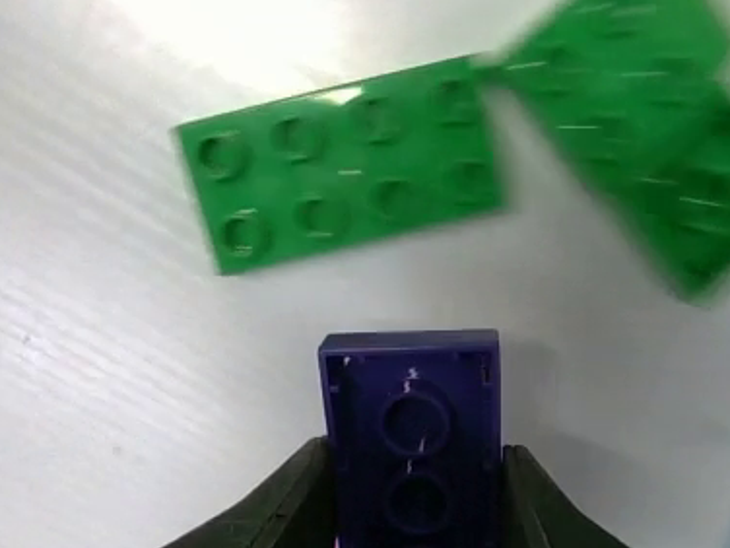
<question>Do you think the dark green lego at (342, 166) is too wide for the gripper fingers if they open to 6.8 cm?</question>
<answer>Nope</answer>
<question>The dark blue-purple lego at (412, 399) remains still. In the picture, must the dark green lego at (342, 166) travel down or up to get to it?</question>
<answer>Down</answer>
